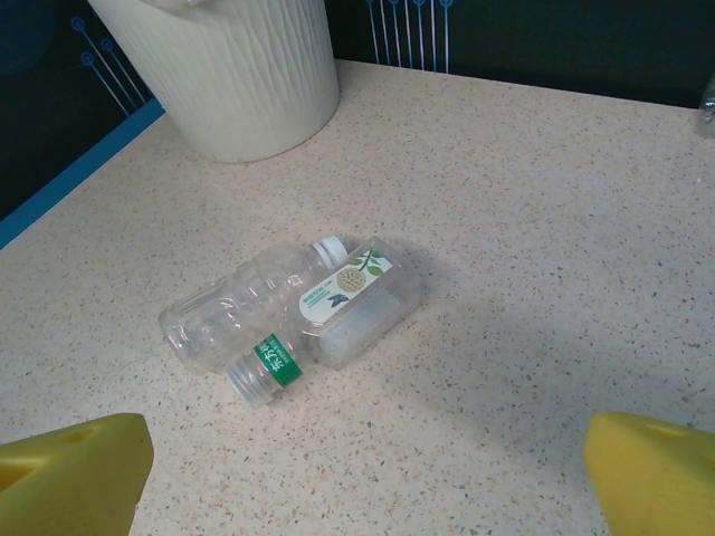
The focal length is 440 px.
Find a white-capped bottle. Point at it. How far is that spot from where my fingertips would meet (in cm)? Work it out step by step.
Where the fingertips would meet: at (365, 434), depth ≈ 9.3 cm
White-capped bottle: at (209, 326), depth ≈ 33.5 cm
Ahead = object depth - fingertip depth = 33.5 - 9.3 = 24.2 cm
Right of the fingertips ≈ -11.6 cm
Down from the fingertips ≈ 0.7 cm
Distance = √(ahead² + right² + down²) = √(24.2² + (-11.6)² + 0.7²) = 26.8 cm
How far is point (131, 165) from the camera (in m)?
0.594
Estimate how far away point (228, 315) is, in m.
0.339
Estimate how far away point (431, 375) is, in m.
0.339
